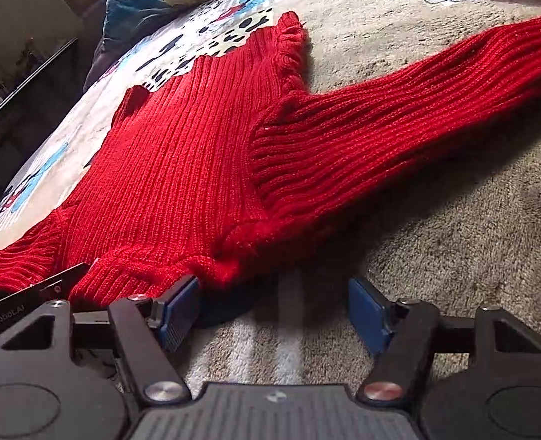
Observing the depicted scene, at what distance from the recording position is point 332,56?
1.010 ft

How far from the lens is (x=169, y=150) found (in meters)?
0.314

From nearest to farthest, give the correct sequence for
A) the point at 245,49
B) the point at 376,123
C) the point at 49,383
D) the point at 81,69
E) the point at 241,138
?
the point at 49,383, the point at 376,123, the point at 241,138, the point at 245,49, the point at 81,69

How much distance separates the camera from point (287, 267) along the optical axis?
180mm

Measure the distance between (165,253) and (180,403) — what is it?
0.552 ft

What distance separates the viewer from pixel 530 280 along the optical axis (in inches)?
4.37

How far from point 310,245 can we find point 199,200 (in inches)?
3.60

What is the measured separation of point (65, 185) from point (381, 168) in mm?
469

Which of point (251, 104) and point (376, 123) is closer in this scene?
point (376, 123)

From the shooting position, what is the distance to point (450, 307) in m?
0.124

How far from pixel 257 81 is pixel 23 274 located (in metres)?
0.298

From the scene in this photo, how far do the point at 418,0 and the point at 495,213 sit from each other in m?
0.281

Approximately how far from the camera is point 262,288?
18.2cm

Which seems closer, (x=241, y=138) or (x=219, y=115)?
(x=241, y=138)

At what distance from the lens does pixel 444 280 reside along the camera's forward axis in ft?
0.434

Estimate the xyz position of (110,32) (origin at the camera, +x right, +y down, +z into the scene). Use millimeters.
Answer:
(-659, -754, 1279)

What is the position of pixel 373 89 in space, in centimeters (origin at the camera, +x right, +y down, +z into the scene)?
(6.4, -8.0, 21.3)

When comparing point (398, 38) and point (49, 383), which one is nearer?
point (49, 383)

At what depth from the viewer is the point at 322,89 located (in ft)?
0.903

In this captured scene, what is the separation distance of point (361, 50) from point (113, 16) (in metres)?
1.372

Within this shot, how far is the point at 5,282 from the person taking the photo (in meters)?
0.323

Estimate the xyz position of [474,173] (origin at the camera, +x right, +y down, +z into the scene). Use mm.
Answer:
(94, -20, 152)

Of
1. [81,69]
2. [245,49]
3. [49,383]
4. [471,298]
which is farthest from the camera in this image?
[81,69]
